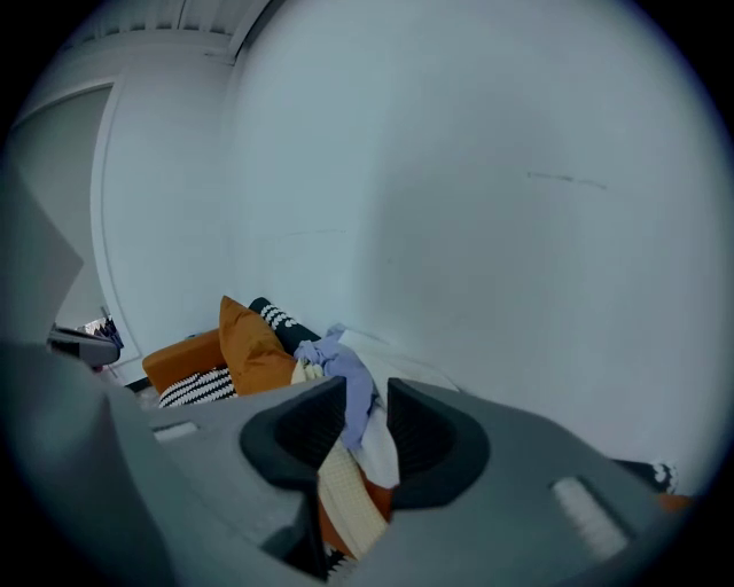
please estimate depth for the spot at column 268, row 188
In inches, please. Leave out the unit.
=> 19.5
Please determine how far apart the spot at column 294, row 210 and the spot at column 268, row 188 are. In inches, please. Leave out the unit.
=> 8.2
Based on this photo, what's the distance between the spot at column 379, row 267 and the spot at column 291, row 398? In inches, please. Leave out the unit.
=> 9.8
